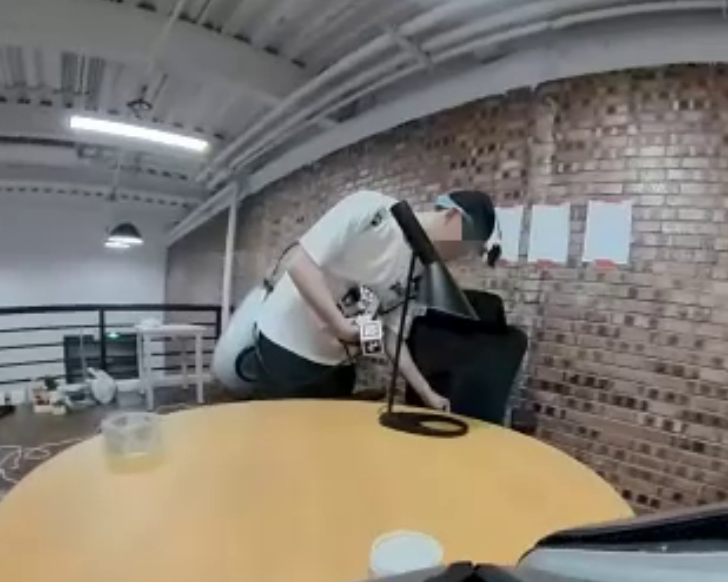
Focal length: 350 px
Prompt: Could you figure out which of the surface at 705,578 and the surface at 507,180 is farther away?
Response: surface at 507,180

Prompt: How far is the surface at 248,180 from the surface at 526,387, in centimetres? Leave out the unit.
Response: 472

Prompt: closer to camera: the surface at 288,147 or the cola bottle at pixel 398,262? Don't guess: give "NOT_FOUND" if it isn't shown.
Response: NOT_FOUND

Prompt: Locate any cup and estimate the distance from the camera (centimetres). Don't guess: give "NOT_FOUND" if it isn't shown.
Response: 406,552, 22cm

